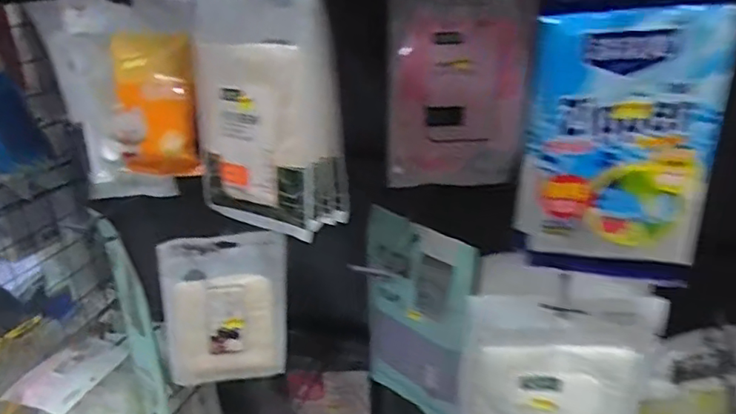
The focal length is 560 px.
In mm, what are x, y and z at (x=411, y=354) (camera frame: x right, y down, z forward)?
(56, 195, 731)

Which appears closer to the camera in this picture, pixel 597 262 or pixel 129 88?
pixel 597 262

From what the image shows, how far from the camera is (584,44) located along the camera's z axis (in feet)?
1.40

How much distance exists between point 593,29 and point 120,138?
45.6cm

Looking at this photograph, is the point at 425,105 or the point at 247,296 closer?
the point at 247,296

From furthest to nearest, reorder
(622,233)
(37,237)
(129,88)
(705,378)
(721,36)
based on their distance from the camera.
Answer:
(37,237), (705,378), (129,88), (622,233), (721,36)

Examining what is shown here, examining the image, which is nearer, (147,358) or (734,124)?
(734,124)

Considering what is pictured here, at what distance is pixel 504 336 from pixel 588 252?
0.11 m

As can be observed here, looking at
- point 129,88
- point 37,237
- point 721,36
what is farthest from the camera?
point 37,237

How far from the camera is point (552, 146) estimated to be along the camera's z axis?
0.47 m

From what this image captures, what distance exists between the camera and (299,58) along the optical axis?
498 millimetres

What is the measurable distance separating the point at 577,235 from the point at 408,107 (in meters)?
0.28

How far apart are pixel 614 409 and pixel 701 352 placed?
13.8cm

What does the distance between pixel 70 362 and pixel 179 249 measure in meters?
0.51

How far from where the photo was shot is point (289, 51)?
1.643 feet

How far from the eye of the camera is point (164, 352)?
626 mm

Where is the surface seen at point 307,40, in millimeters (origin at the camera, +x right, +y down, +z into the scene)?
(-54, -145, 492)

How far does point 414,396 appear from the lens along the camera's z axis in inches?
29.98

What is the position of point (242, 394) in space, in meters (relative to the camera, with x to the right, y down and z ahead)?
(-0.263, 0.392, 1.130)

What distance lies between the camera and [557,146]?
0.47 m

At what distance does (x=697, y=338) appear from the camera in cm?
61.0

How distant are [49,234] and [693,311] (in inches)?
38.43

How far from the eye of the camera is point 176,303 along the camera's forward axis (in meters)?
0.58
